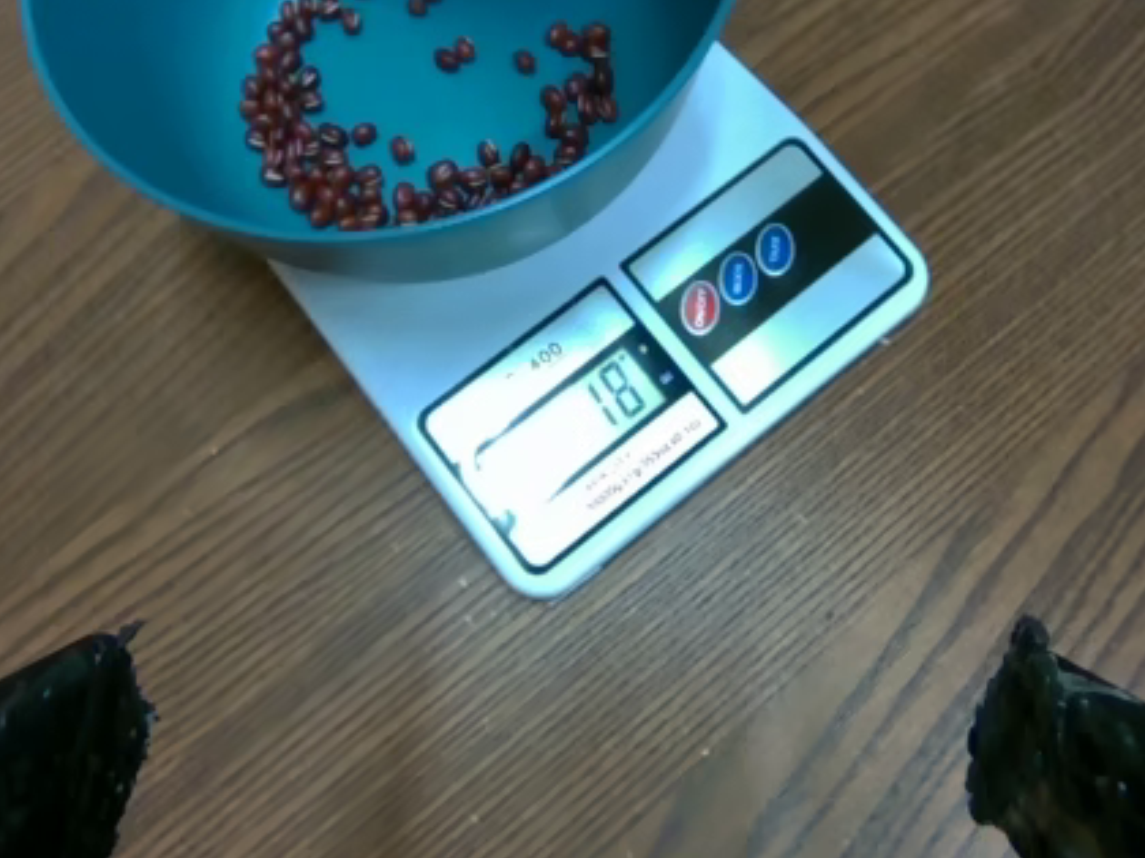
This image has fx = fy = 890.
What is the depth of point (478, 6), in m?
0.277
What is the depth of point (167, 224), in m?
0.295
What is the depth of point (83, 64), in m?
0.206
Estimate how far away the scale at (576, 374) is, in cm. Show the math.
True size: about 15.0 cm
Edges: (404, 441), (813, 138)
Size in the image = sqrt((813 - 404)^2 + (441 - 138)^2) = 509 px
Depth = focal length * true size / size in the image = 890 * 15.0 / 509 = 26.2 cm
